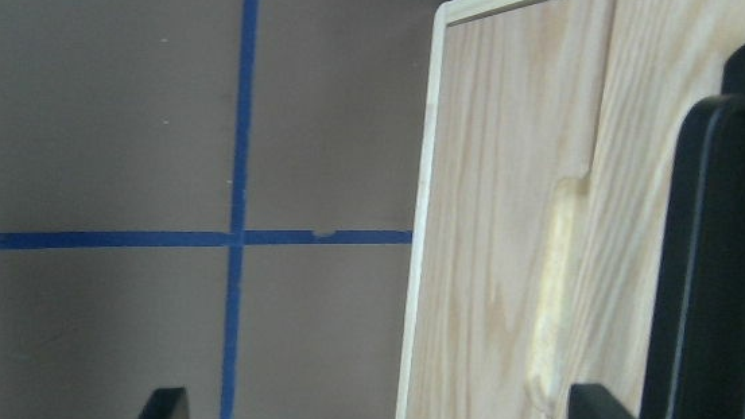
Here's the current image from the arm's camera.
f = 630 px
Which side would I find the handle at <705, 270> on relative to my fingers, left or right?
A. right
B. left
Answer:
A
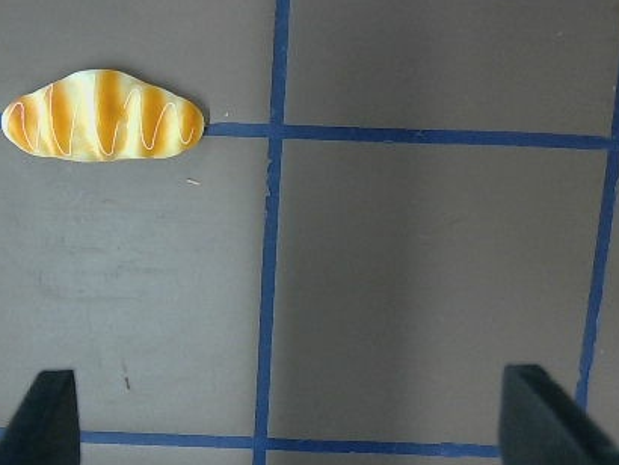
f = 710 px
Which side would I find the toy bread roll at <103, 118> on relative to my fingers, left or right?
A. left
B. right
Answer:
A
